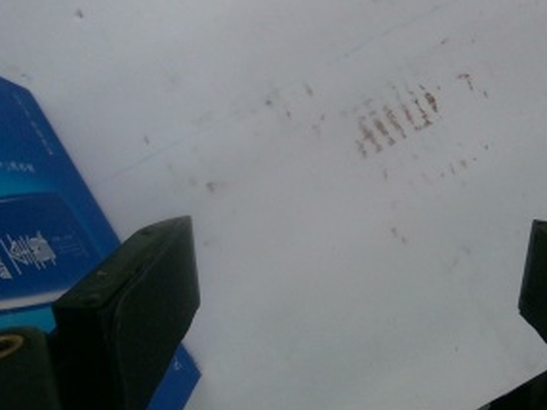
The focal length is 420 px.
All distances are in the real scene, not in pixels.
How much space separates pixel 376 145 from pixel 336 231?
7.3 centimetres

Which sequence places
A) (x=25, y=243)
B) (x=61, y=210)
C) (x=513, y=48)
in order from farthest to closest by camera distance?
(x=513, y=48) > (x=61, y=210) > (x=25, y=243)

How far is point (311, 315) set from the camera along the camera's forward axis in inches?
12.48

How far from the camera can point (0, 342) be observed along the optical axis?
67 mm

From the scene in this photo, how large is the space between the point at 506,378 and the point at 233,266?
9.33 inches

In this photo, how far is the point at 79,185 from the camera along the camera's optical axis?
1.009 ft

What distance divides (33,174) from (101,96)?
89 mm

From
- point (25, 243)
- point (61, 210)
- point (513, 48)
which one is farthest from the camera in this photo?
point (513, 48)

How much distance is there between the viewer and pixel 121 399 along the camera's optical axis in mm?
71

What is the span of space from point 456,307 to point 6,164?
0.31 metres

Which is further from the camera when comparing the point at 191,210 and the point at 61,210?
the point at 191,210

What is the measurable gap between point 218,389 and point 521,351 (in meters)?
0.24

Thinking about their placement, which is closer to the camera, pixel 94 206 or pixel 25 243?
pixel 25 243

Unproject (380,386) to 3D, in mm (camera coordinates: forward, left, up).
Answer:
(316, -85, -143)

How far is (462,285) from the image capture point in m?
0.31

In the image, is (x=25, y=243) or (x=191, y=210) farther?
(x=191, y=210)

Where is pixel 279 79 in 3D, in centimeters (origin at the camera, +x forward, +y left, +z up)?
(31.4, -0.5, 9.4)

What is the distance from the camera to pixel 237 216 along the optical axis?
1.041 ft

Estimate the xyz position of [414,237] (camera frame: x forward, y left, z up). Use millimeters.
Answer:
(313, -110, -25)

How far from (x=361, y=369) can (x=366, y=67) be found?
233 mm

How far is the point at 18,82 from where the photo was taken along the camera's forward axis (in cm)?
32.0

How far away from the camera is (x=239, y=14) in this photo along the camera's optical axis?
0.31 m

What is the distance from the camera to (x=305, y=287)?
317 millimetres
